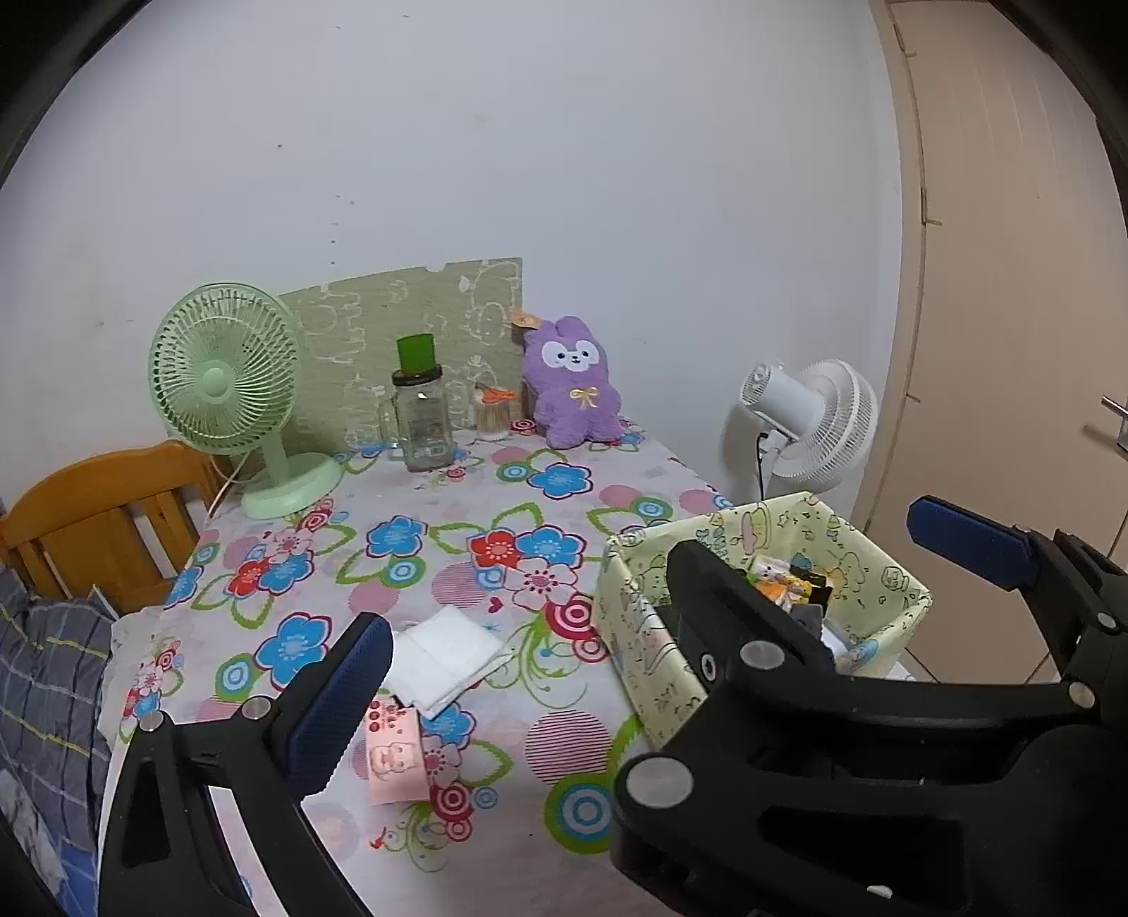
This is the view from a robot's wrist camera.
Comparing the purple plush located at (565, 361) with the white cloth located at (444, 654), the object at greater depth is the purple plush.
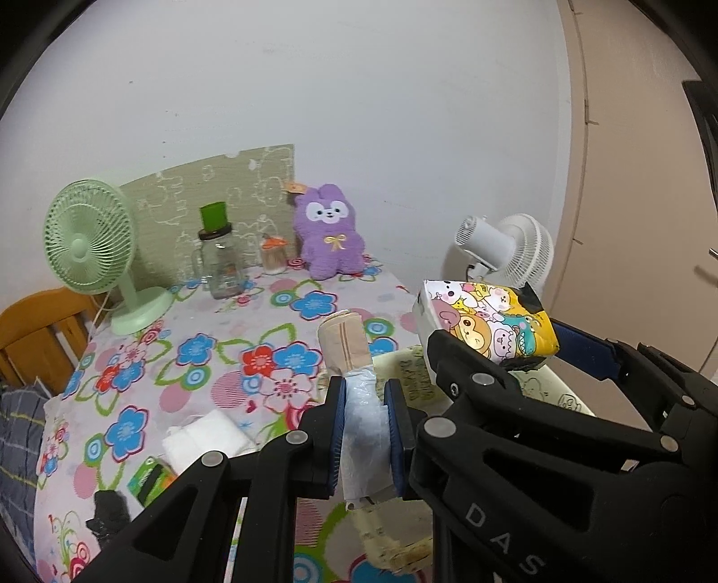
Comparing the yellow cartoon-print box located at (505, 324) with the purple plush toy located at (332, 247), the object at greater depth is the purple plush toy.
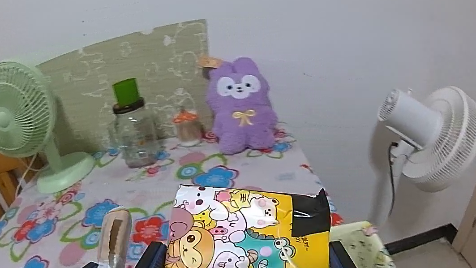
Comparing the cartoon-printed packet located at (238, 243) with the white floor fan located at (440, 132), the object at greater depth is the white floor fan.
